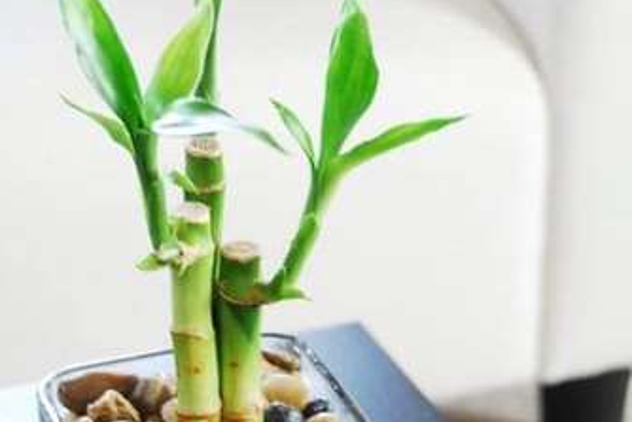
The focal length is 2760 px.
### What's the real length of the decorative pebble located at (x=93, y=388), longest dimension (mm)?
24 mm

